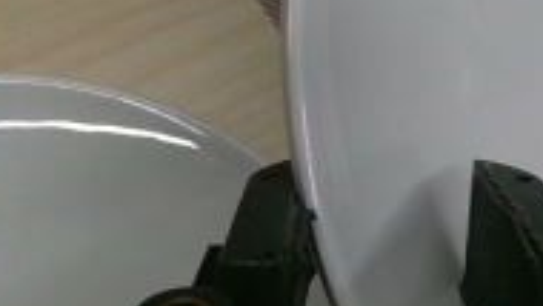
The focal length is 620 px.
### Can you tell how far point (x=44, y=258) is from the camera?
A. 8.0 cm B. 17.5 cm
B.

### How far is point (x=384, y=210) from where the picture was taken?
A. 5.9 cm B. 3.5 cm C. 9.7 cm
C.

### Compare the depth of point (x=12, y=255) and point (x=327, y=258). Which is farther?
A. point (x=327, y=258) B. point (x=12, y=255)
B.

